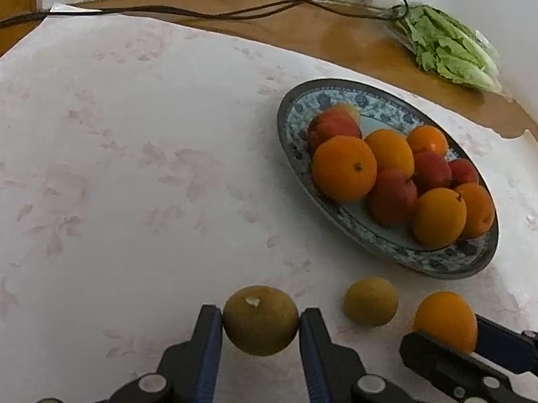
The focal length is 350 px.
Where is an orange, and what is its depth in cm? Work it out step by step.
Location: (343, 162)
Edge pixels: (344, 135), (344, 202)
Apparent span = 202 - 135 = 67 px
Physical span ≈ 3.5 cm
Depth = focal length × physical span / apparent span = 350 × 3.5 / 67 = 18.3 cm
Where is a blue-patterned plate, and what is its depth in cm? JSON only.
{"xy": [461, 260], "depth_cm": 19.0}
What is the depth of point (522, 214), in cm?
26.5
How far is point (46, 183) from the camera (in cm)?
15.6
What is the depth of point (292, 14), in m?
0.39
